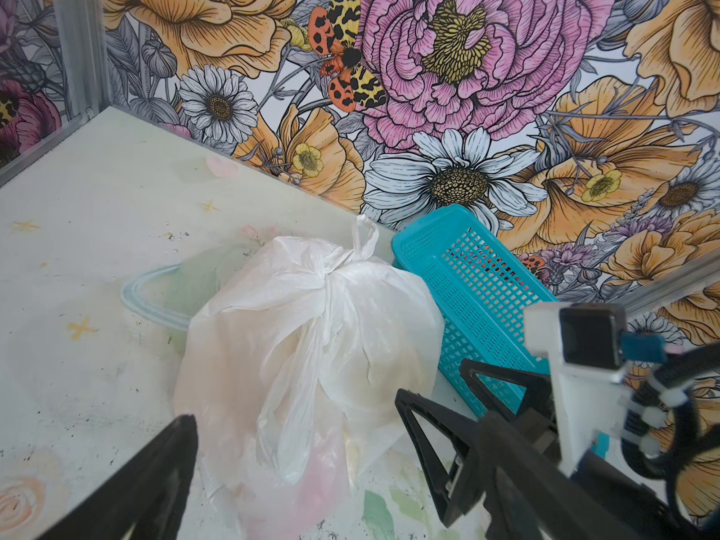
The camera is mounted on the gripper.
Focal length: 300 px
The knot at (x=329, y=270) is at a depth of 31 cm.
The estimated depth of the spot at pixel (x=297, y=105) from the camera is 49 cm.
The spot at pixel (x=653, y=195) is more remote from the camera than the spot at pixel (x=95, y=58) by 18 cm.
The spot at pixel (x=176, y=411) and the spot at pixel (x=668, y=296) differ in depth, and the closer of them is the spot at pixel (x=176, y=411).
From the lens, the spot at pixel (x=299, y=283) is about 28 cm away.
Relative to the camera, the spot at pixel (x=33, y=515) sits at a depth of 21 cm.
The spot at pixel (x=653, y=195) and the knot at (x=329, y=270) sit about 65 cm from each other.
